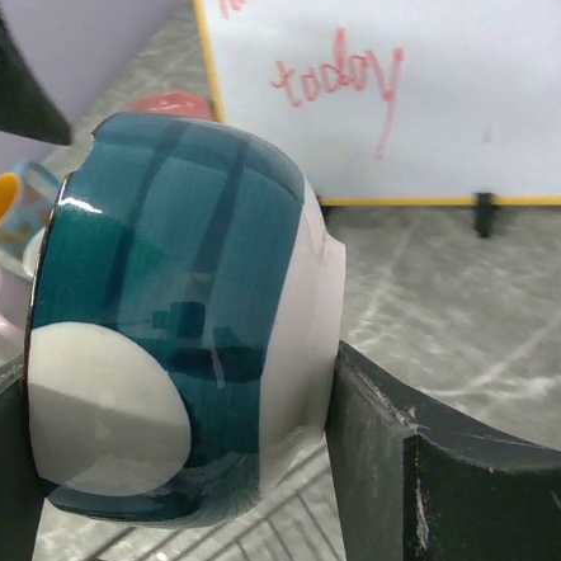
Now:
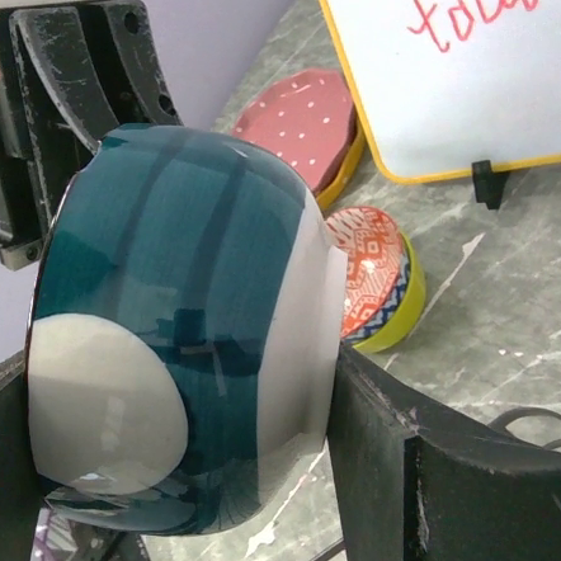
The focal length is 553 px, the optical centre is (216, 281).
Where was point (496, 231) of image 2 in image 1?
hidden
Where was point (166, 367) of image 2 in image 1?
moved
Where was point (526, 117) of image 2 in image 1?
[347, 167]
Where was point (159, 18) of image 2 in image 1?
[38, 9]
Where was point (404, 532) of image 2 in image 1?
on the gripper
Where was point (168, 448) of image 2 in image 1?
moved
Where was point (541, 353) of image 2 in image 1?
hidden
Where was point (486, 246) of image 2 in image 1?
hidden
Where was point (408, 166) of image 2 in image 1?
hidden
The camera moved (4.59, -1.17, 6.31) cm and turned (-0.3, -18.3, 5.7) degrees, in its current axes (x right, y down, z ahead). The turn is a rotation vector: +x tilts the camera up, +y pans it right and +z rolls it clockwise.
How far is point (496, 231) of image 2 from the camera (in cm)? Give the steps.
In image 1: hidden, so can't triangulate
Depth by eye: about 41.7 cm
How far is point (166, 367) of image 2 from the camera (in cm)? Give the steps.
In image 1: it moved, so can't triangulate
Depth by eye: about 11.1 cm
